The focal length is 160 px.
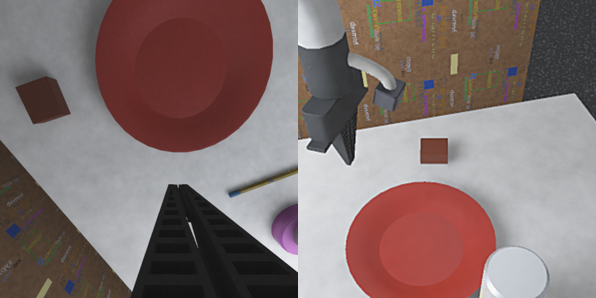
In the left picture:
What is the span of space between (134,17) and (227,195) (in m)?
0.284

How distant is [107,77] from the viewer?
0.639 feet

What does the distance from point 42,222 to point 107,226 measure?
0.331 meters

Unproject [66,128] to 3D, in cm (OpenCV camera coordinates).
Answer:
(-12.1, -2.9, 22.9)

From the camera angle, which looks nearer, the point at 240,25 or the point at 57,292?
the point at 240,25

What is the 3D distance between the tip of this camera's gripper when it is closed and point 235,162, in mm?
175

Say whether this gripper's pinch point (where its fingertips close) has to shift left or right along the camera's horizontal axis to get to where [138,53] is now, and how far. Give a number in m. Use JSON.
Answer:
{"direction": "left", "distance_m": 0.034}

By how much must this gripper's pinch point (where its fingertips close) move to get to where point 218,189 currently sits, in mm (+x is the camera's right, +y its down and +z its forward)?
(93, 39, 144)

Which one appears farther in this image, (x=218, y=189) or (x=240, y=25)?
(x=218, y=189)

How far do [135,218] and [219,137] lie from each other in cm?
18.8

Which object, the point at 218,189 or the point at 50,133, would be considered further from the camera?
the point at 218,189

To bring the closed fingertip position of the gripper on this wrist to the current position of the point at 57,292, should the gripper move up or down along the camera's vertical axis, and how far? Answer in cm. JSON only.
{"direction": "down", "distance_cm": 34.9}

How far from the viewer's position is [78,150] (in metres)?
0.237

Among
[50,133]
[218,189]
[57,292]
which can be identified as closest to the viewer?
[50,133]

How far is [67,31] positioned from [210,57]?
0.187 m

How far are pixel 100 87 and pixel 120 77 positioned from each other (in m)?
0.030

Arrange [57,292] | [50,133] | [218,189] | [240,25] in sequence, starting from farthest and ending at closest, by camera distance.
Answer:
[57,292], [218,189], [50,133], [240,25]

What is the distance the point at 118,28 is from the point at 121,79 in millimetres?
56

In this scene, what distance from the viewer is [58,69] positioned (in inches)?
8.27

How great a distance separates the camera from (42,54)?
20.5 cm

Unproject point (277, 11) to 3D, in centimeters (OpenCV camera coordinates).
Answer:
(16.1, -17.2, 19.5)

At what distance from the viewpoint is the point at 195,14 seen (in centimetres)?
19.0

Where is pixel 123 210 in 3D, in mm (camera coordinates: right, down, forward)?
(-43, 103, 263)

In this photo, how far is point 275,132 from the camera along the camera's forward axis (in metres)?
0.232

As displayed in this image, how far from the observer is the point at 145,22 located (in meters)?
0.190

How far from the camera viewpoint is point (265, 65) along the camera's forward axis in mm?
189

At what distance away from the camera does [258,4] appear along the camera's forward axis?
0.569 feet
